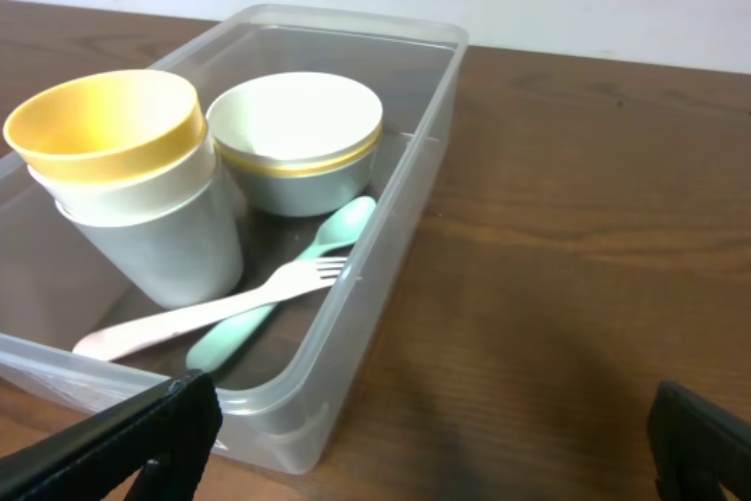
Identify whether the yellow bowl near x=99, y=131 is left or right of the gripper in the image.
For alignment with the yellow bowl near x=99, y=131, the direction of travel is left.
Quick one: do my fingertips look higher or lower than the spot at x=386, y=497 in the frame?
In the frame, the fingertips appear higher than the spot at x=386, y=497.
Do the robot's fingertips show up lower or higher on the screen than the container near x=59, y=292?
In the image, the robot's fingertips appear lower than the container near x=59, y=292.
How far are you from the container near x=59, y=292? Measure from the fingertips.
The gap between the jaw tips and the container near x=59, y=292 is about 245 mm.
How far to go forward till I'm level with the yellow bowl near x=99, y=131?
Looking down the gripper's axis, the fingertips are behind the yellow bowl near x=99, y=131 by 148 mm.
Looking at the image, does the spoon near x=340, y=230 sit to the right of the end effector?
No.
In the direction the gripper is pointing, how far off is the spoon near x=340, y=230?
The approach depth from the fingertips to the spoon near x=340, y=230 is about 213 mm.
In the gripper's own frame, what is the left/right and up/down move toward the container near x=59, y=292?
To line the gripper up with the container near x=59, y=292 in its own frame, it should move 199 mm to the left and 50 mm down.
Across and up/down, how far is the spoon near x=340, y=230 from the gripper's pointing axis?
To line the gripper up with the spoon near x=340, y=230 in its own frame, it should move 61 mm to the left and 45 mm down.
